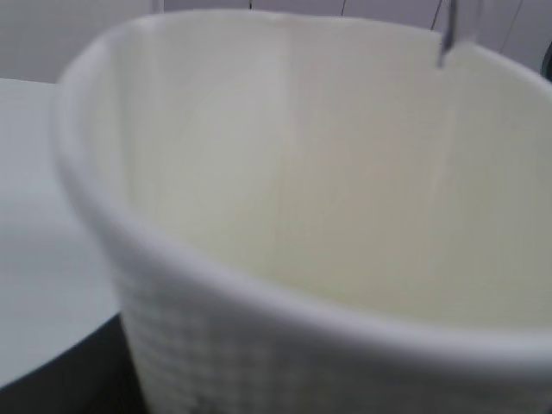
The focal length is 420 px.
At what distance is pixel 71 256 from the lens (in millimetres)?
287

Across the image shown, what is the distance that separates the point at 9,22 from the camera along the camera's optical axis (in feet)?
1.983

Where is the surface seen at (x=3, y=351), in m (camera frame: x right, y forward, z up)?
(-0.142, 0.223, -0.083)

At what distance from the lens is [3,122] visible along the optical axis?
41.7 centimetres

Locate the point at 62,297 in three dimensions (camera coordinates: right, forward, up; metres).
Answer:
(-0.129, 0.258, -0.063)

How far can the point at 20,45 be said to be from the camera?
1.998 feet

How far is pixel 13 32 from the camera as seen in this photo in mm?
609

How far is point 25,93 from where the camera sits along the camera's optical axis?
0.477m

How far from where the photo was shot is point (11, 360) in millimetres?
220

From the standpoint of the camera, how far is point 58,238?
0.980 feet

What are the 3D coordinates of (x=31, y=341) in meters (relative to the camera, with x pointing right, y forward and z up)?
(-0.132, 0.230, -0.080)

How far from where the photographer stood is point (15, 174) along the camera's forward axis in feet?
1.153
